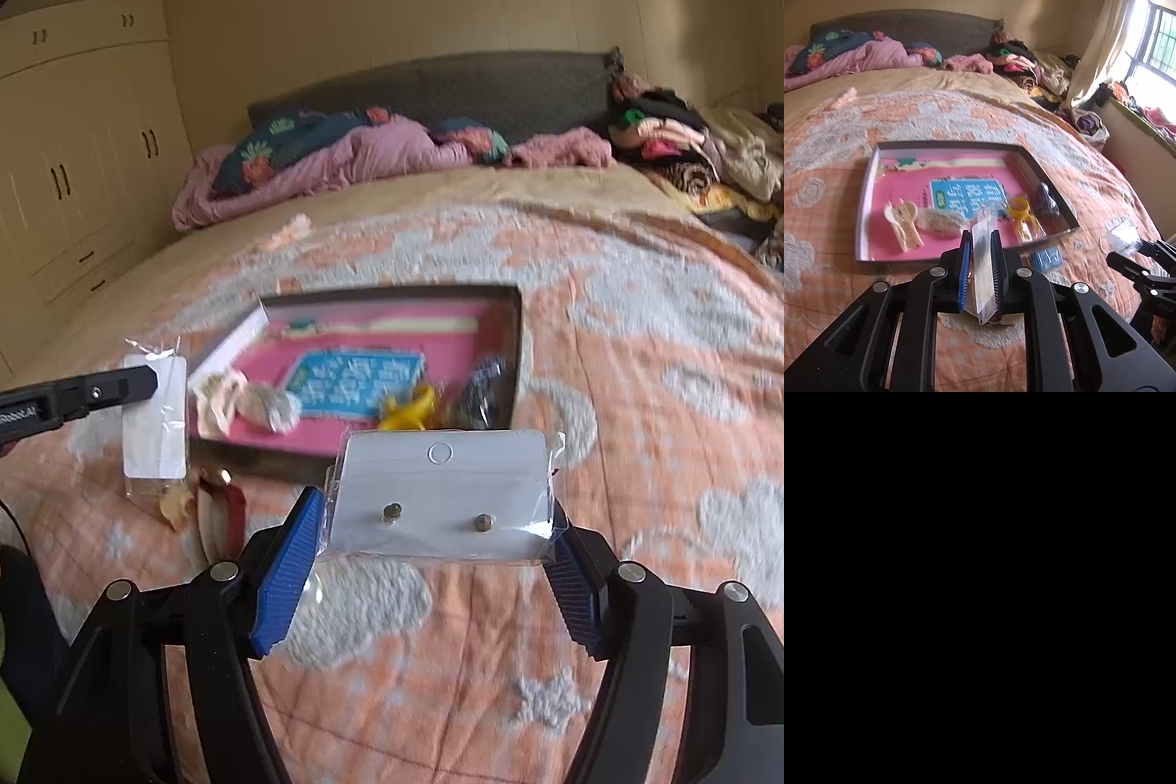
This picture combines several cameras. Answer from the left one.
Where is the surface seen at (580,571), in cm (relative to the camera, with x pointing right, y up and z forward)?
(4.1, -4.0, 7.1)

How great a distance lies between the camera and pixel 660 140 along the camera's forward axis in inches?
38.84

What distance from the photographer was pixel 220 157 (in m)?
1.450

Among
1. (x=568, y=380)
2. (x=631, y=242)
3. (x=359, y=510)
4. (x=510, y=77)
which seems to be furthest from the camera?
(x=510, y=77)

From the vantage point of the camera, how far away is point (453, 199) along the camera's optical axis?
87.9 centimetres

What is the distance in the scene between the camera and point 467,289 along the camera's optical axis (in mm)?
368

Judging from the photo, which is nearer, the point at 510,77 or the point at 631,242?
the point at 631,242

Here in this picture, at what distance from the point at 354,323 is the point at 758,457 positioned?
39.6 cm

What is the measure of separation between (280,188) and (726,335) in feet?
5.219

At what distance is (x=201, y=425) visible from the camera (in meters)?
0.301

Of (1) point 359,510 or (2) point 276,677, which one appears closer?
(1) point 359,510

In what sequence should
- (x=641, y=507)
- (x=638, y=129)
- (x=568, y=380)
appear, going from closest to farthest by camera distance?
(x=641, y=507), (x=568, y=380), (x=638, y=129)

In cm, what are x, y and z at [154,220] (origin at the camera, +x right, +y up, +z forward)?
(-168.2, 117.9, 212.6)

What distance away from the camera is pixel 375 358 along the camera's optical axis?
13.59 inches

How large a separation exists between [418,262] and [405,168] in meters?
1.053

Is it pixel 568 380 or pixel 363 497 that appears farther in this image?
pixel 568 380

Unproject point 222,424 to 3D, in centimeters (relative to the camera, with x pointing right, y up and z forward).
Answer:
(-14.4, -2.6, 30.4)

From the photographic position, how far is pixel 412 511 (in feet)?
0.355

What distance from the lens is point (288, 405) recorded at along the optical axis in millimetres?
293

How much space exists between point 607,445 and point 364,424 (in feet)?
0.563

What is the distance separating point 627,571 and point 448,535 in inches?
1.96

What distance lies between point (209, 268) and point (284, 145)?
886 millimetres

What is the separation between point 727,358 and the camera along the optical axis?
25.4 cm
